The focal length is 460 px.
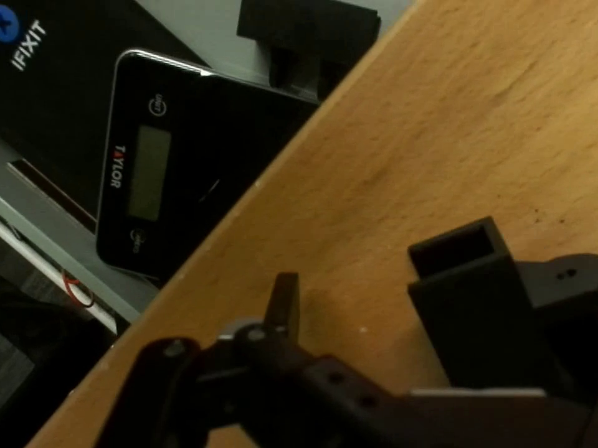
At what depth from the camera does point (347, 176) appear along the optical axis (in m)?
0.160

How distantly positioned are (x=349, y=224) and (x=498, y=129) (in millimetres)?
60

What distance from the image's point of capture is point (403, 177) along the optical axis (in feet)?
0.508

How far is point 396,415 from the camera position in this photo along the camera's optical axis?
7.8 centimetres

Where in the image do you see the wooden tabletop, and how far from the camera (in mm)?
(559, 124), 138 mm

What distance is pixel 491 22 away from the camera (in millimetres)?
133

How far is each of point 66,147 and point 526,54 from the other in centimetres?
29.3

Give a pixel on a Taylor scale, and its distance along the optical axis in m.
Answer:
(204, 168), 0.294 m

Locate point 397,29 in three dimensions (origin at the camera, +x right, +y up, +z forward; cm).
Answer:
(3.1, 6.1, 14.1)

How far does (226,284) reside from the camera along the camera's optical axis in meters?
0.186

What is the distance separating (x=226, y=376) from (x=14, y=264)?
158.1cm

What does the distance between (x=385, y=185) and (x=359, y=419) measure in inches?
3.68

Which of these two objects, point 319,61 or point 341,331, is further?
point 319,61

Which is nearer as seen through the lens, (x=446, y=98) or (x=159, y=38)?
(x=446, y=98)

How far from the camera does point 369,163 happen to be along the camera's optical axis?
0.156 meters

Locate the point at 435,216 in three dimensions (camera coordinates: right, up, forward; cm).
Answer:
(4.8, 0.2, 15.7)

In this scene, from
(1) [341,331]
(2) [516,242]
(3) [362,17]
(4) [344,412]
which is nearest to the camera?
(4) [344,412]

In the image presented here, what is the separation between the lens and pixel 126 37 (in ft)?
0.966

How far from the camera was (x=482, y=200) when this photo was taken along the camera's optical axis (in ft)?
0.495
